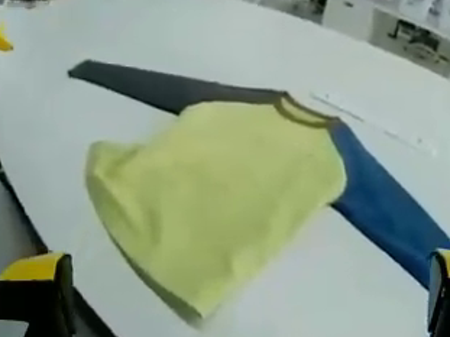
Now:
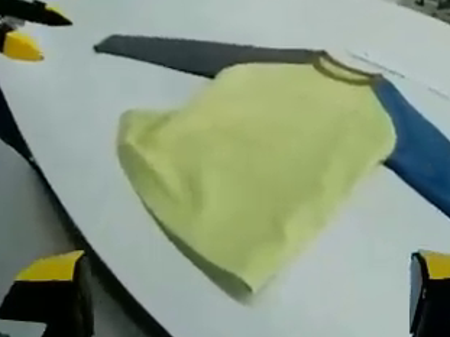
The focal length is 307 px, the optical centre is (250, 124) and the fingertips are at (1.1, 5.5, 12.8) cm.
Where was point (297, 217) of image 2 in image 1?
[244, 254]
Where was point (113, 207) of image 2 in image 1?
[81, 234]
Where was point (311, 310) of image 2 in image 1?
out of view
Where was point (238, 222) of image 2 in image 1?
[191, 255]
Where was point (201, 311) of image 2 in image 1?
[158, 332]
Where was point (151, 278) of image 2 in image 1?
[114, 300]
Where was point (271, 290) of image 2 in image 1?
[219, 317]
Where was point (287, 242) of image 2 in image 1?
[234, 276]
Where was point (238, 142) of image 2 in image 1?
[197, 179]
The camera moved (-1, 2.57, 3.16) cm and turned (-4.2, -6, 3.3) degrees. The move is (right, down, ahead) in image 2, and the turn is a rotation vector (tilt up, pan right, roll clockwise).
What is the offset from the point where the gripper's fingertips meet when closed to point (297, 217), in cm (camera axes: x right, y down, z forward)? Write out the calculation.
Match in image 1: (244, 254)
Lens distortion: too large to triangulate
Depth by eye ≈ 29.6 cm
Right of the camera ≈ 4.7 cm
Down from the camera ≈ 9.4 cm
Offset = (right, down, depth) − fingertips = (4.7, 9.4, 29.6) − (1.1, 5.5, 12.8) = (3.6, 3.9, 16.8) cm
Is that point where the fingertips would close? no
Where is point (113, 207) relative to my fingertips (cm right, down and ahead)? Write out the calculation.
Match in image 1: (81, 234)
Lens distortion: too large to triangulate
Depth by eye ≈ 29.7 cm
Right of the camera ≈ -14.6 cm
Down from the camera ≈ 8.9 cm
Offset = (right, down, depth) − fingertips = (-14.6, 8.9, 29.7) − (1.1, 5.5, 12.8) = (-15.7, 3.4, 16.9) cm
Is that point where the fingertips would close? no
